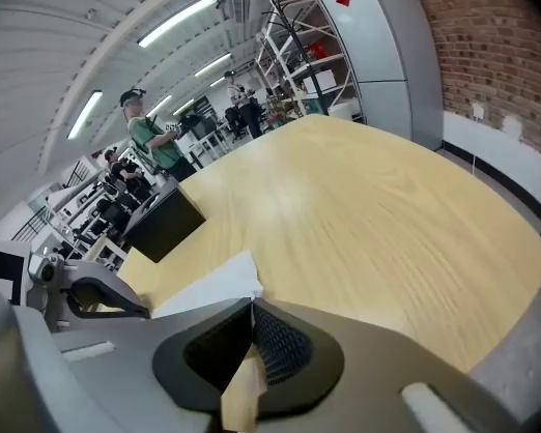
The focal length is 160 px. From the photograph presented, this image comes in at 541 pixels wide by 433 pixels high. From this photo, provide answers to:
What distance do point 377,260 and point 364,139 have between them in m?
0.21

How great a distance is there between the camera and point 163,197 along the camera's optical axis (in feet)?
0.62

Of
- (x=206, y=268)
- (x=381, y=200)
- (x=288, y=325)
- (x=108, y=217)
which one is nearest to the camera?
(x=288, y=325)

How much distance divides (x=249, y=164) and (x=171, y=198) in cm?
19.6

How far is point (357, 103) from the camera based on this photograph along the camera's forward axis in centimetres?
187.7

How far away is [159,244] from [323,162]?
0.27 metres

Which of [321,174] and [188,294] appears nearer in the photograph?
[188,294]

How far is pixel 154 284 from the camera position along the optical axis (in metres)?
0.17

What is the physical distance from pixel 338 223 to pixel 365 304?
0.07 metres

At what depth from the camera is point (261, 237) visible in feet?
0.53

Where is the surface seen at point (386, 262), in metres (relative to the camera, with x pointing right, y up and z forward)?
(0.080, -0.031, 0.094)

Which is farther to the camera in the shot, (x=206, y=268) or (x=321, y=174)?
(x=321, y=174)

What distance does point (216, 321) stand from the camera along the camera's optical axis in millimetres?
78

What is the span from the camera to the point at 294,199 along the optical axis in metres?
0.18

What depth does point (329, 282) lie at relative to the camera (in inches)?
4.03

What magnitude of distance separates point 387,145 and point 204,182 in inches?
15.61

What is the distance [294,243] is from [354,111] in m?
2.70

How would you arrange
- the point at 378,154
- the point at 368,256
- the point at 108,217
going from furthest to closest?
the point at 108,217
the point at 378,154
the point at 368,256

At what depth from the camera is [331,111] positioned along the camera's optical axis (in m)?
1.70

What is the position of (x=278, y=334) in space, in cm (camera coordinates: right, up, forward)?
(0.6, -7.4, 8.5)

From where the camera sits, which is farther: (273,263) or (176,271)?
(176,271)

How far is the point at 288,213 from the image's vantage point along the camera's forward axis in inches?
6.69

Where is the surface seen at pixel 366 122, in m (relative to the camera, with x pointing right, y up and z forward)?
(1.428, 1.363, 1.953)
